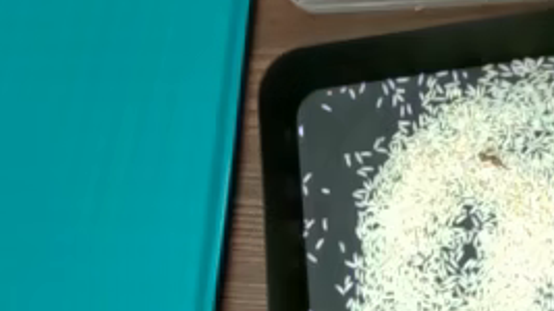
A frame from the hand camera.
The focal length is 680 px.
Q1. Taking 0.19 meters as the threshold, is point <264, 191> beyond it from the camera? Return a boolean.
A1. True

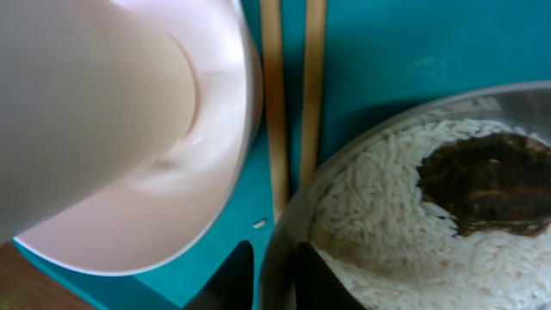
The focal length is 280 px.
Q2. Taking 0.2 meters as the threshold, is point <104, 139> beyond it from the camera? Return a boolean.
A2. False

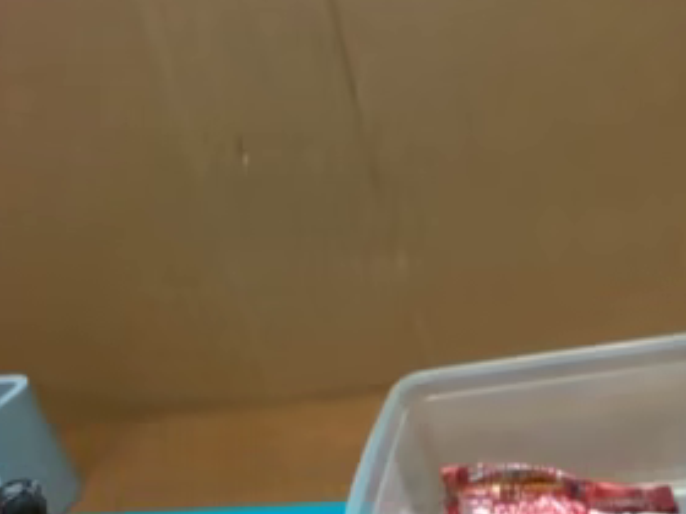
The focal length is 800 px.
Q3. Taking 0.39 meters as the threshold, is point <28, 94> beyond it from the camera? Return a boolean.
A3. True

